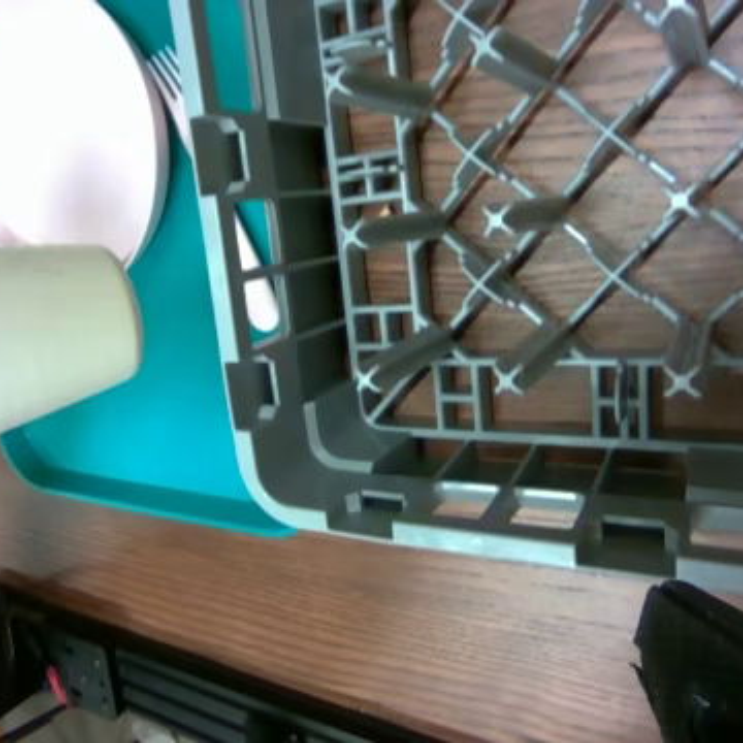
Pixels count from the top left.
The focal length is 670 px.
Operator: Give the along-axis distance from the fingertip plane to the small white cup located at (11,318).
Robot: 5.4 in or so.
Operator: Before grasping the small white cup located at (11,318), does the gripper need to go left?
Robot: yes
